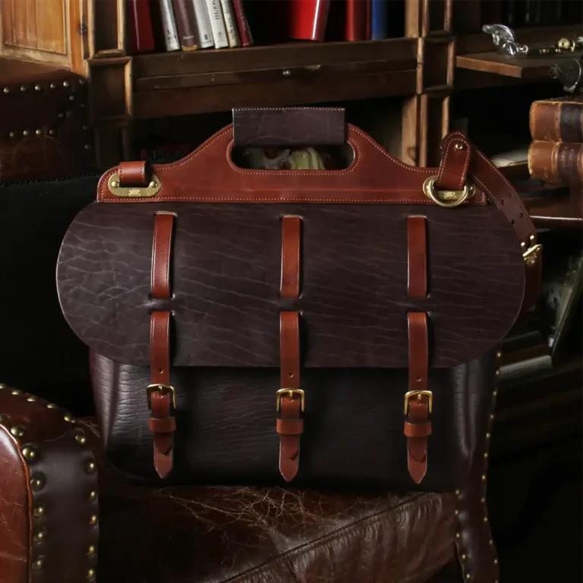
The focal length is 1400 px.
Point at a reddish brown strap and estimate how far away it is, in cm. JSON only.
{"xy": [162, 349], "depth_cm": 138.1}
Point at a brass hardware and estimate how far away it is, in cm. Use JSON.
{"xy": [447, 194], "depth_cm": 143.0}
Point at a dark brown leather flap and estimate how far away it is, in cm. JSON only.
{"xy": [330, 282], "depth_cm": 138.7}
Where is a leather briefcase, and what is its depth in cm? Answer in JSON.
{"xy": [300, 309], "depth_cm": 138.3}
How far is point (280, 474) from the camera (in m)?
1.44
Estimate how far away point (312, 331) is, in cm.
138.6
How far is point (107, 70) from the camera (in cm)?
184.9
